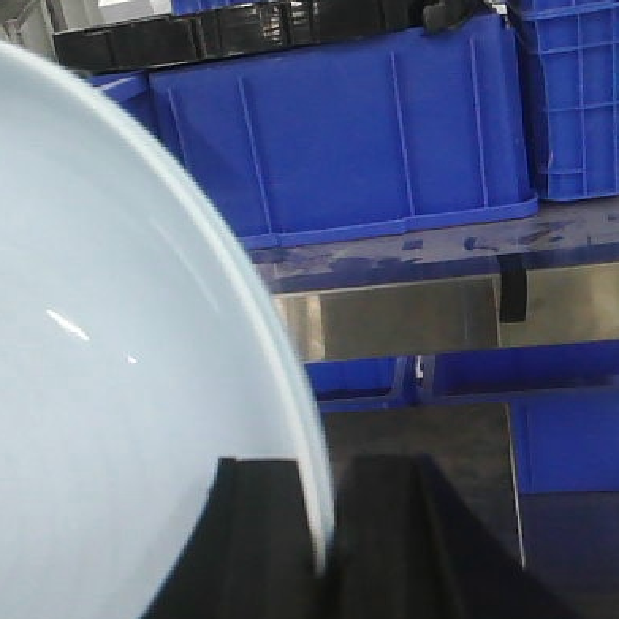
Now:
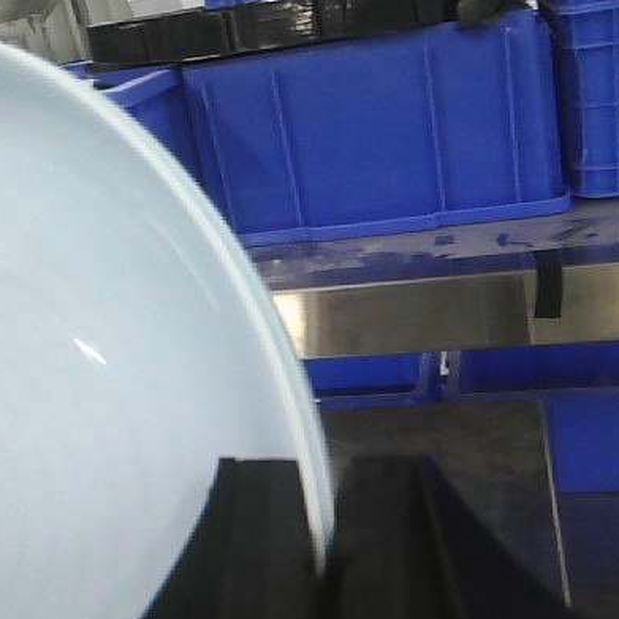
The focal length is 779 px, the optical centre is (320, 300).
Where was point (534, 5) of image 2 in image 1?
[502, 10]
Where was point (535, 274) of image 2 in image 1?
[500, 278]
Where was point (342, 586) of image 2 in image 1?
on the gripper
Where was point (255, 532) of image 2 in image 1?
on the gripper
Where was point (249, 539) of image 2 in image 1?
on the gripper
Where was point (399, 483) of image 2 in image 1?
on the gripper
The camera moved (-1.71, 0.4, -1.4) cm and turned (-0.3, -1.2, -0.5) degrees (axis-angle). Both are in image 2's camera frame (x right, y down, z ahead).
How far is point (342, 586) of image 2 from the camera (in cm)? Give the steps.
Same point in image 1: it moves with the camera, so can't triangulate
Estimated depth: about 8.9 cm
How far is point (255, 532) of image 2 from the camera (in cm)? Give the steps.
Same point in image 1: it moves with the camera, so can't triangulate
Estimated depth: about 9.7 cm
